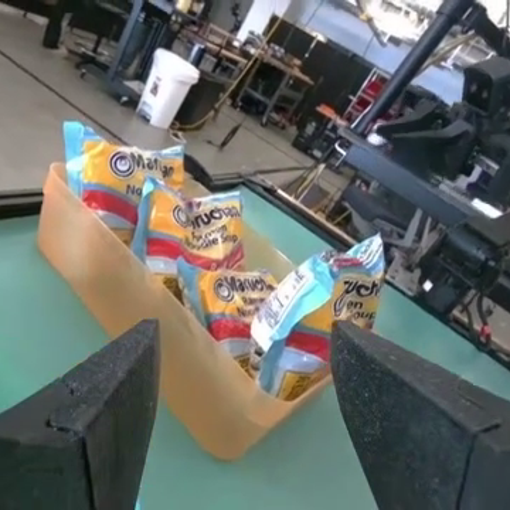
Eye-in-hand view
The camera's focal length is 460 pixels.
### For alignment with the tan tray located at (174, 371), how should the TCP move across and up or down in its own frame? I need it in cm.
left 3.0; down 11.0

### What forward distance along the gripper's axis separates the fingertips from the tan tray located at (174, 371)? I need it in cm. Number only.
15.2

